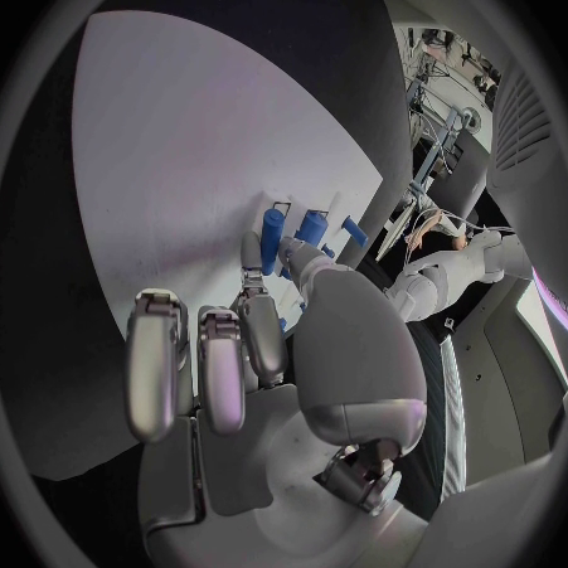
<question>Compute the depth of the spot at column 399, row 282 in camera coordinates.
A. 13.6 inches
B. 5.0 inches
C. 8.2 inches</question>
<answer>A</answer>
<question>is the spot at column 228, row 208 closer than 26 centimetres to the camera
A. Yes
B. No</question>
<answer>A</answer>
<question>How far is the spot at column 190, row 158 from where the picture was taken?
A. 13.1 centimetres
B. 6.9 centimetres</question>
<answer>B</answer>
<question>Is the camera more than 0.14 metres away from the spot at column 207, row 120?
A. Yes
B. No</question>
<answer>B</answer>
